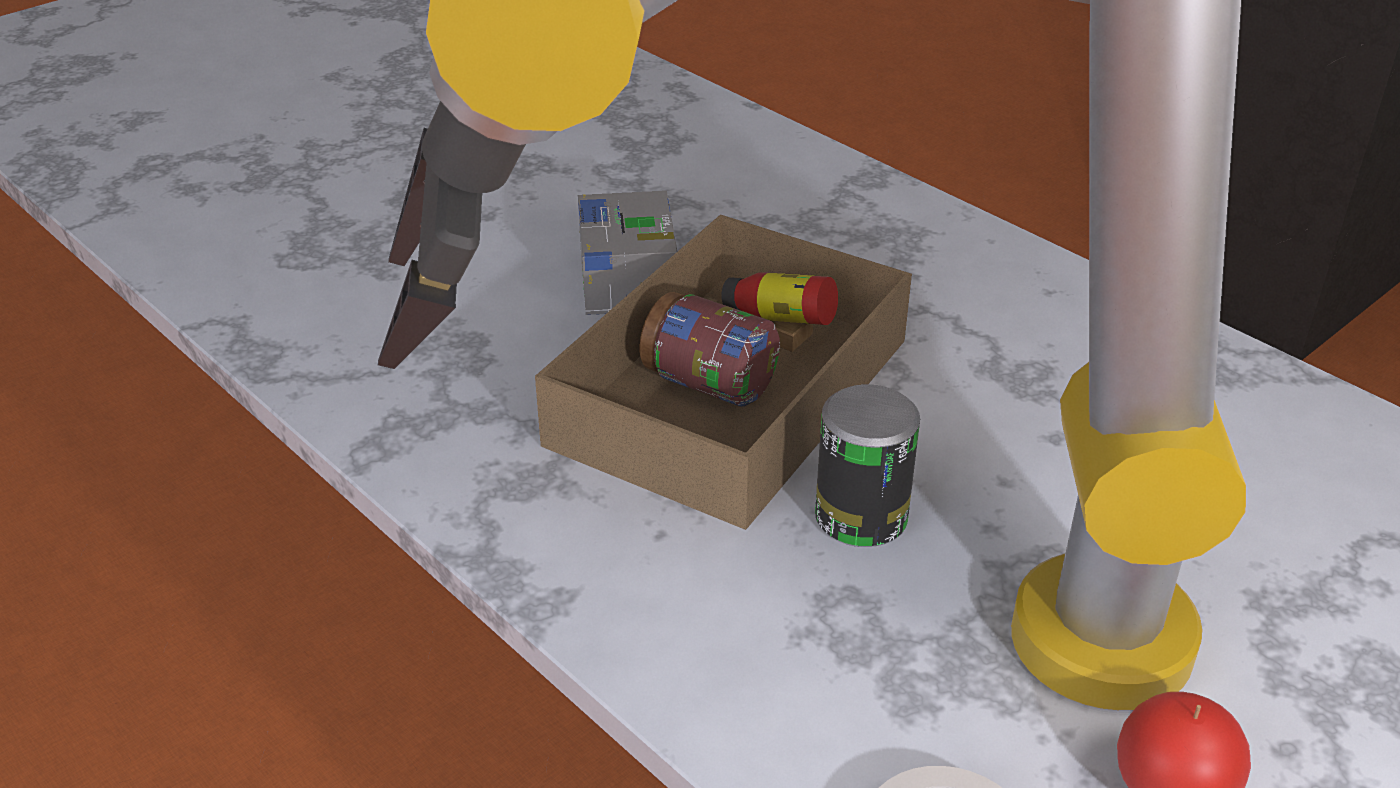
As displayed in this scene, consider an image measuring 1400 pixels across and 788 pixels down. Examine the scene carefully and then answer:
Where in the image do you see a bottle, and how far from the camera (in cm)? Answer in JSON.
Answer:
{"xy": [783, 297], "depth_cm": 130.5}

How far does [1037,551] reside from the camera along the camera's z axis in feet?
3.74

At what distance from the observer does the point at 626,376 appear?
1313 millimetres

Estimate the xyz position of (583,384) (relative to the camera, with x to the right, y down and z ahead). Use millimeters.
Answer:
(-101, -8, 1261)

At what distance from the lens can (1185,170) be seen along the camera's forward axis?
78.6cm

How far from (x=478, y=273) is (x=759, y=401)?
343 millimetres

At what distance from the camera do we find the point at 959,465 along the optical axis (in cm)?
122.2

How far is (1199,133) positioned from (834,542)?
48.0 centimetres

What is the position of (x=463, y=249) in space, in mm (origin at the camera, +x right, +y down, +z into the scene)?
(-127, -77, 783)

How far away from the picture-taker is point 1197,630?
3.372ft

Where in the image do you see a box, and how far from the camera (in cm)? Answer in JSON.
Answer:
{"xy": [622, 244], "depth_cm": 137.1}

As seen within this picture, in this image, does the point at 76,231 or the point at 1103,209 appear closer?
the point at 1103,209

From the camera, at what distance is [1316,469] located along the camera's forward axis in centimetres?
121.9

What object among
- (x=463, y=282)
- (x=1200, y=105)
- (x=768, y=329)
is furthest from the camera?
(x=463, y=282)

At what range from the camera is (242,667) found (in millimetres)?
1979

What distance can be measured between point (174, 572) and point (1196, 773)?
1625mm

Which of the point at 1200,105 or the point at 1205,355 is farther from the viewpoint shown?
the point at 1205,355

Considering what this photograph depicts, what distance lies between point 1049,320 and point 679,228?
0.39 meters

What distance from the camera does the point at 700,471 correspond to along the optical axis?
1150 mm
